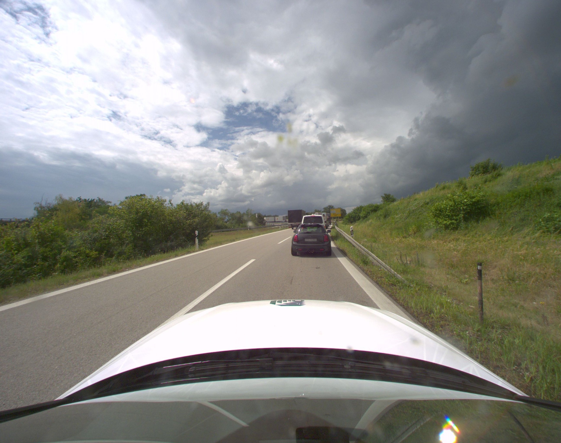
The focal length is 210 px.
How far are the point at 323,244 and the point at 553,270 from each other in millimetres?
5914

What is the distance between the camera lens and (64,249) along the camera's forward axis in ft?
39.4

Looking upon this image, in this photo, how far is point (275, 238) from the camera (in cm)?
1850

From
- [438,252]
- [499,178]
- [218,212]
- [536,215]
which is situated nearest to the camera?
[438,252]

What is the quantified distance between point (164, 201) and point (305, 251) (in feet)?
48.7

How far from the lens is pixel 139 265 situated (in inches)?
307

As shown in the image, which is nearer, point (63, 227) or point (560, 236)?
point (560, 236)

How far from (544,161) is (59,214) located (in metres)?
78.2

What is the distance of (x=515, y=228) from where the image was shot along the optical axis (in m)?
9.76

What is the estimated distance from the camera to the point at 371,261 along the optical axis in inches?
293

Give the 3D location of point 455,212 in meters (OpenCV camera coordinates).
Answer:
(10.68, -0.50, 13.11)

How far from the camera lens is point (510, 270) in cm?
485

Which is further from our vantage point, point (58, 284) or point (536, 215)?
point (536, 215)

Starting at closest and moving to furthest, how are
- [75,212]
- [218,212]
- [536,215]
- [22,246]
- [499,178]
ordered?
[536,215], [22,246], [499,178], [75,212], [218,212]

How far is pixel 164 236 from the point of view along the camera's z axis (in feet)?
58.0

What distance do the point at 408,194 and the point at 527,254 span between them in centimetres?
3899

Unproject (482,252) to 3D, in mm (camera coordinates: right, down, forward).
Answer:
(6051, 963, 6406)

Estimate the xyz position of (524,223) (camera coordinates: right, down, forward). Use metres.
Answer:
(11.10, 0.14, 9.72)

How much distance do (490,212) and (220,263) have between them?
47.5ft

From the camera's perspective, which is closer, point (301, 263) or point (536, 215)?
point (301, 263)

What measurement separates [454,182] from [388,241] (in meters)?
20.2

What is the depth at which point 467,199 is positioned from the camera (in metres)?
12.3

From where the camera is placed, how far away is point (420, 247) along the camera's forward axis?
358 inches
